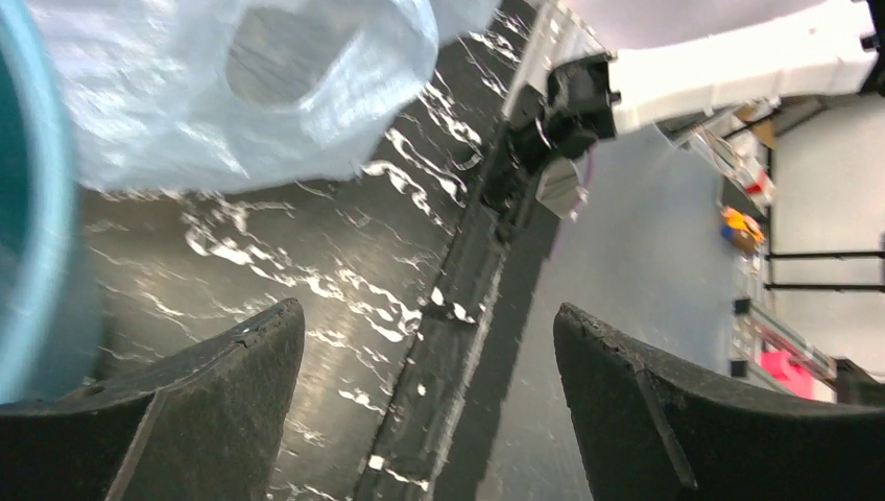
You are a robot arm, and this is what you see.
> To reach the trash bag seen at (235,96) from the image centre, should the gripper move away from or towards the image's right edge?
away from
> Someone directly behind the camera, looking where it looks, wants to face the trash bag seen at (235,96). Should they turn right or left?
left
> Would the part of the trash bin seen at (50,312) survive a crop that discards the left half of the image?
no
